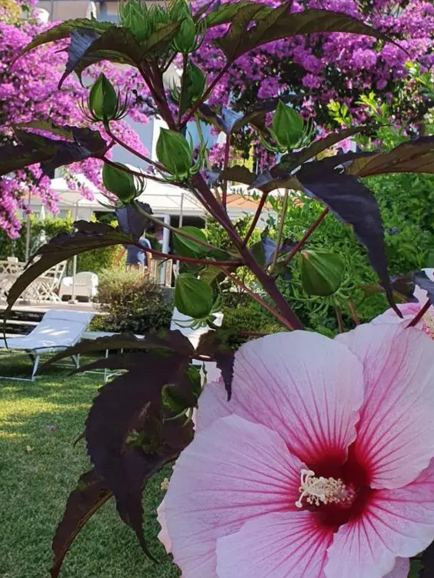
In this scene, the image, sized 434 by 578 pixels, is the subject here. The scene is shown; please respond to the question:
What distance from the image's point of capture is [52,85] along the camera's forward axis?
37.1ft

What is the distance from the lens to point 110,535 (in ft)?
13.2

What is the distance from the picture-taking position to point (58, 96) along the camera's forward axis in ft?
37.5

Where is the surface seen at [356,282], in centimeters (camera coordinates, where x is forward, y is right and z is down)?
(164, 28, -1)

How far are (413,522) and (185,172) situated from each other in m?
0.28

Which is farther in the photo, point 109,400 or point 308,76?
point 308,76

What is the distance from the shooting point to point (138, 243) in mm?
581

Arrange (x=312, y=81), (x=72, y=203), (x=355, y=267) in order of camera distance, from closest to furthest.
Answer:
(x=355, y=267) → (x=312, y=81) → (x=72, y=203)

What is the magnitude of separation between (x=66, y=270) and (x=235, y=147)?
18236 mm

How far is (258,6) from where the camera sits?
0.61 meters

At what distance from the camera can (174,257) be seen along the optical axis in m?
0.60

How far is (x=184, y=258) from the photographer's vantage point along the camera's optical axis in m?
0.60

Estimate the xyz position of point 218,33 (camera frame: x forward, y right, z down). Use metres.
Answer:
(6.39, 0.00, -2.04)

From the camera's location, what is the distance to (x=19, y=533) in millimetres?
3818

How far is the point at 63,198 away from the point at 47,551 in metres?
15.3

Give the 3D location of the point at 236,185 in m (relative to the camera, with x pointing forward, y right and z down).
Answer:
(1.03, 0.02, -0.13)

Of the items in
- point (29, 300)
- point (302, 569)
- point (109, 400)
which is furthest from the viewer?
point (29, 300)

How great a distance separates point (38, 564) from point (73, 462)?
5.90ft

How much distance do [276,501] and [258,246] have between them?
0.32 m

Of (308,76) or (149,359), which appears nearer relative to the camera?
(149,359)

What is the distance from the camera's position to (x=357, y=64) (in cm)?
787

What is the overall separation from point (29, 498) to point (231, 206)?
1002 cm

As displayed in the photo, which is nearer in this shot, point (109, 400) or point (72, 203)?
point (109, 400)
